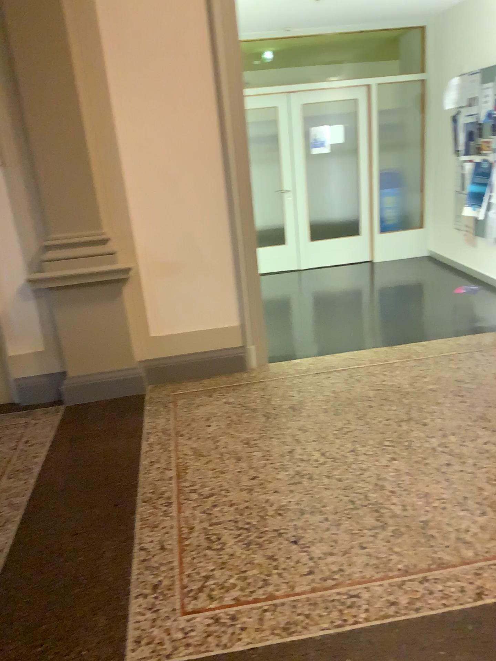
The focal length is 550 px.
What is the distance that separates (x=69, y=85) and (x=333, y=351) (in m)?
2.58

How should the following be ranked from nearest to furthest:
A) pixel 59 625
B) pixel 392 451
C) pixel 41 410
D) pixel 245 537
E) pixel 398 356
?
pixel 59 625 < pixel 245 537 < pixel 392 451 < pixel 41 410 < pixel 398 356

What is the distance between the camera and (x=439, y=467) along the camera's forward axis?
2.61m

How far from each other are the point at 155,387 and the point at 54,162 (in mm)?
1605

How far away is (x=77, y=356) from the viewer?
147 inches

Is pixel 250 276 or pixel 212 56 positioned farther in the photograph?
pixel 250 276

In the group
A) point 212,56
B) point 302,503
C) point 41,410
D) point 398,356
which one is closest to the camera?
point 302,503

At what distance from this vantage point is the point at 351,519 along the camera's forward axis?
2.32 m

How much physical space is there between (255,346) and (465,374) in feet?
4.70

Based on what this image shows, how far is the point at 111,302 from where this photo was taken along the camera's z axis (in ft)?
12.0

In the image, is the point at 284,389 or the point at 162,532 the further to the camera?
the point at 284,389

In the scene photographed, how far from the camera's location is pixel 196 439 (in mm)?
3098

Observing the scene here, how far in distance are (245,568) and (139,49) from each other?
9.67 ft

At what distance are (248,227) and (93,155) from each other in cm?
111

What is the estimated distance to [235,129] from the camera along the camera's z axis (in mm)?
3520

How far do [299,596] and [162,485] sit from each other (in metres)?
0.96

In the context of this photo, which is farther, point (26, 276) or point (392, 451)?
point (26, 276)

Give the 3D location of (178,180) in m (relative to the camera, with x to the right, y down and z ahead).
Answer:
(-0.45, -0.93, 3.59)

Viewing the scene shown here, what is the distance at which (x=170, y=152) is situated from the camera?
3.53 meters

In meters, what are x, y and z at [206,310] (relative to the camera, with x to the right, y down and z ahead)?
(-0.28, -0.10, 3.88)

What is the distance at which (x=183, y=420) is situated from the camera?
3.32 m

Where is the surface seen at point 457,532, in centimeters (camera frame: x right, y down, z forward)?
(84, 83, 219)

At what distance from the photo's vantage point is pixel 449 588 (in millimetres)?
1922
